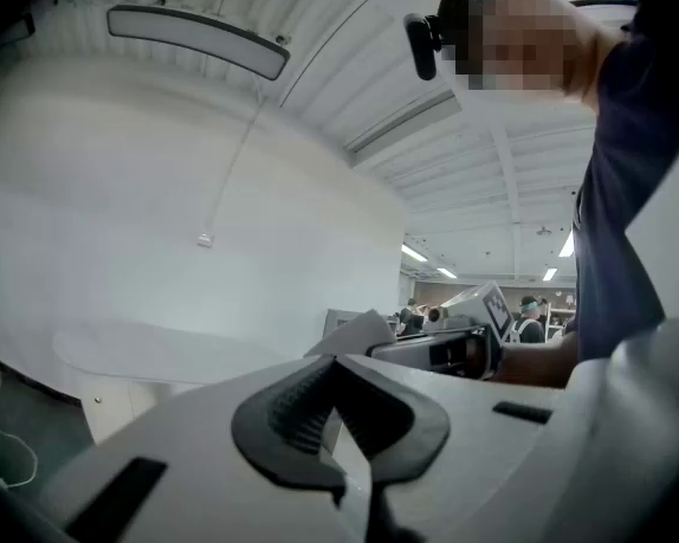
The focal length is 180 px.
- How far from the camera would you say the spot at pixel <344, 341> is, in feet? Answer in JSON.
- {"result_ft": 0.6}
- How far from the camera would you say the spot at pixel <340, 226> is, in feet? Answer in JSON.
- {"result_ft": 5.3}
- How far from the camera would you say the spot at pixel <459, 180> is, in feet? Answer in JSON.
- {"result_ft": 5.7}
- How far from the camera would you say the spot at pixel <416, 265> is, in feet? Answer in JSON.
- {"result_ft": 15.1}
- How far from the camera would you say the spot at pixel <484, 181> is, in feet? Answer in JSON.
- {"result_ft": 5.3}
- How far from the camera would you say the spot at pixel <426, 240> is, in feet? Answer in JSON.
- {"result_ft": 11.7}
